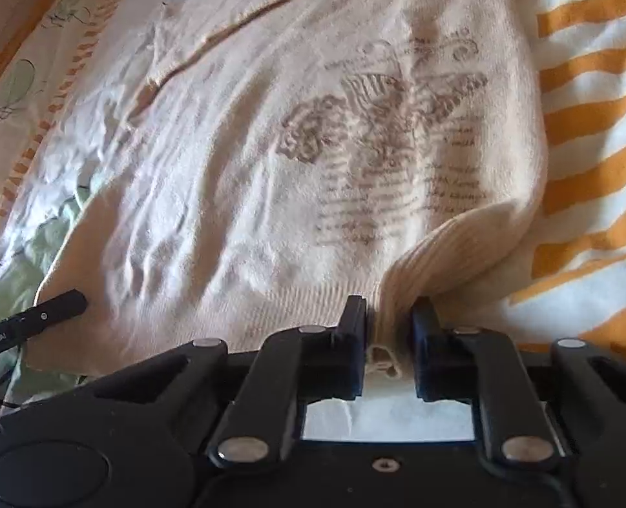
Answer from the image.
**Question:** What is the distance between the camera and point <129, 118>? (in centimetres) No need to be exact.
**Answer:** Close to 45cm.

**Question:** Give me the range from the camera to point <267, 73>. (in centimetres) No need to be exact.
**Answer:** I'd say 31cm.

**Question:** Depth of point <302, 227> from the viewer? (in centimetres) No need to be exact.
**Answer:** Maybe 23cm.

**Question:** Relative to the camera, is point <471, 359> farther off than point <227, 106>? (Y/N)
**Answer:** N.

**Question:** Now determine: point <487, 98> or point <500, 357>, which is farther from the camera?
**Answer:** Point <487, 98> sits farther back.

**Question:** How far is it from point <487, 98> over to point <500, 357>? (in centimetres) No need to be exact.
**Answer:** Somewhere around 14cm.

